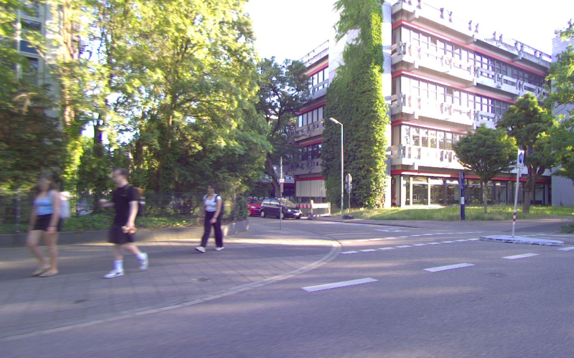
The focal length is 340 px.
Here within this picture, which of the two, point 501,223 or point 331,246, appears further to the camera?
point 501,223

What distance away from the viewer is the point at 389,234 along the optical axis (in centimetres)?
1326

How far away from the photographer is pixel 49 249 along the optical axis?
19.4 ft

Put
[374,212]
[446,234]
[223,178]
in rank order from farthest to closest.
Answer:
[374,212], [446,234], [223,178]

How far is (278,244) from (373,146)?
727 inches

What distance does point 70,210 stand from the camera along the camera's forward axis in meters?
6.27

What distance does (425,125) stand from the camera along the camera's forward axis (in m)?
30.4

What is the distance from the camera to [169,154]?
12625mm

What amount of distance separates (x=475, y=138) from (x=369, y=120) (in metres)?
8.46

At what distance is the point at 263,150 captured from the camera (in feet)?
40.2

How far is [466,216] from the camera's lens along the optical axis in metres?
20.2

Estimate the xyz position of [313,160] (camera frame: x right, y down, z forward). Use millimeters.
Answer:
(3172, -2011, 39158)

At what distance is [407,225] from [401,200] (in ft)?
39.2

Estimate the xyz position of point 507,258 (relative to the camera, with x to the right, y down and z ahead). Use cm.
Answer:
(527, 184, 777)

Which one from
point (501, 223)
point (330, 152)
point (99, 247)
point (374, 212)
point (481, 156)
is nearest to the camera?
point (99, 247)

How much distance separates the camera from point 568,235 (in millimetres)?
12414

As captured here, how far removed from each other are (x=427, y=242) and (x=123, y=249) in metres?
8.79

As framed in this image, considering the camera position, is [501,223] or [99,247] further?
[501,223]

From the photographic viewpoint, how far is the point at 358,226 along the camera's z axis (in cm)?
1686

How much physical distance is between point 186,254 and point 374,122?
70.4ft

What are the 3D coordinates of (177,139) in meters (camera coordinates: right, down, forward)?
(-4.87, -1.70, 15.21)

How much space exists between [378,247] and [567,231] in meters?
9.95

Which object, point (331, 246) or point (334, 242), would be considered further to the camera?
point (334, 242)
